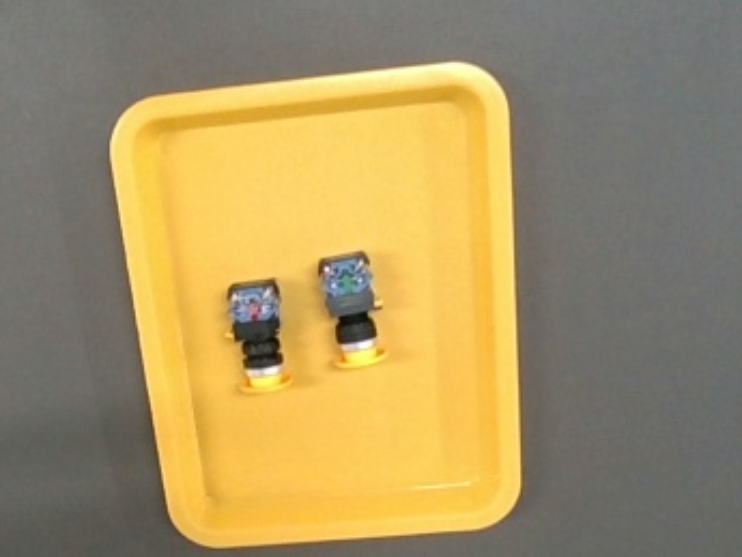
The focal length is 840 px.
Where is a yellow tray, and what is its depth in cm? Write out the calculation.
Location: (248, 183)
Opposite edges: (304, 79), (348, 537)
Size in pixels = √((348 - 304)² + (537 - 79)²) = 460 px
True size ≈ 33.5 cm
Depth = focal length · true size / size in pixels = 840 · 33.5 / 460 = 61.2 cm
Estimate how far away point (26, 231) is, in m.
0.611
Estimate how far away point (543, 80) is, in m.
0.556
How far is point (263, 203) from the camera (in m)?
0.591
